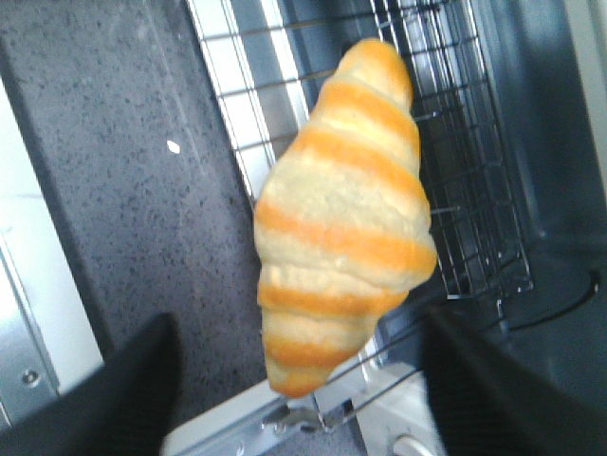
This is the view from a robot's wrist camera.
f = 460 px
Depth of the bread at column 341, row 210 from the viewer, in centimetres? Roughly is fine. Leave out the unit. 18
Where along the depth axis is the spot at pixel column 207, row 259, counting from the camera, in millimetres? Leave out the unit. 265
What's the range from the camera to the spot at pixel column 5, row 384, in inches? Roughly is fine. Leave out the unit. 7
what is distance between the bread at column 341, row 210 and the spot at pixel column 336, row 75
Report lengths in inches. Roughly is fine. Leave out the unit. 3
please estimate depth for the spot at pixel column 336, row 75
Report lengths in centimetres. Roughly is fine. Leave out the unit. 21
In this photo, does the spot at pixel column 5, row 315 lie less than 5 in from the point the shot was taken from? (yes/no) No
